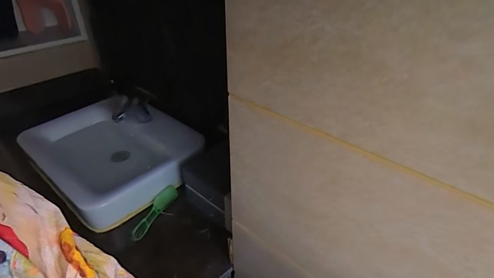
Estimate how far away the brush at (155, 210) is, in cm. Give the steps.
Edge pixels: (175, 187), (132, 237)
True span parallel to the image plane ≈ 19.8 cm
Span in the image = √((175 − 132)² + (237 − 187)²) = 66 px
Focal length ≈ 310 px
Distance from the camera = focal length × true span / span in the image = 310 × 19.8 / 66 = 93.0 cm
